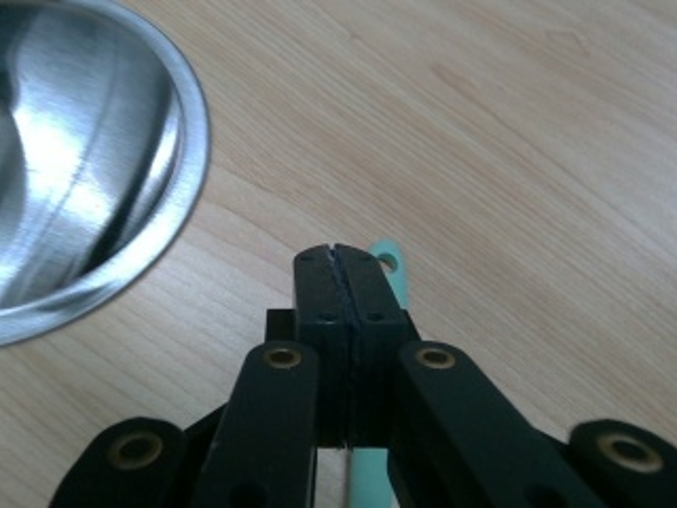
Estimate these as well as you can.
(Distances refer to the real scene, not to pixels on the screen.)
What's the as-the-crow-flies distance from pixel x=608, y=394 to pixel x=309, y=331?

About 12.3 cm, straight-line.

Which of pixel x=64, y=403 or pixel x=309, y=331 is the shorter distance from the camera?

Closer: pixel x=309, y=331

Estimate depth: pixel x=280, y=81.

Estimated at 17.9 cm.

How far does the camera sit from pixel x=659, y=261?

Somewhere near 18.0 cm.

Straight-line distance, pixel x=64, y=403 to pixel x=56, y=68?

About 11.8 cm apart.

Measure pixel x=663, y=333 to pixel x=659, y=261, straight line.

I get 2.8 cm.

Is it more than 6 cm from the camera to pixel x=608, y=394? True or false?

True.

